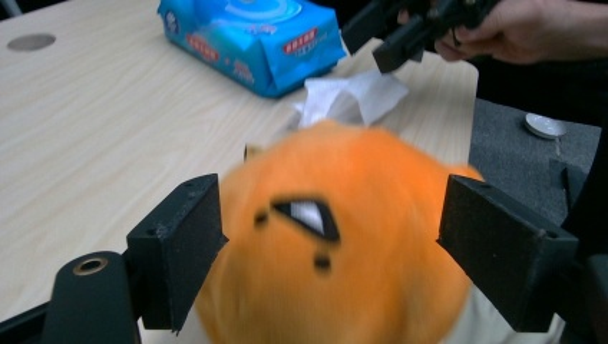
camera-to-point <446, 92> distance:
359 mm.
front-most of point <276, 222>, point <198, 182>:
Point <198, 182>.
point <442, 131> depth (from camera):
309 mm.
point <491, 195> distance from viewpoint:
82 mm.
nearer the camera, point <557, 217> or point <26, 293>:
Point <26, 293>.
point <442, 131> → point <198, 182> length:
280 mm.
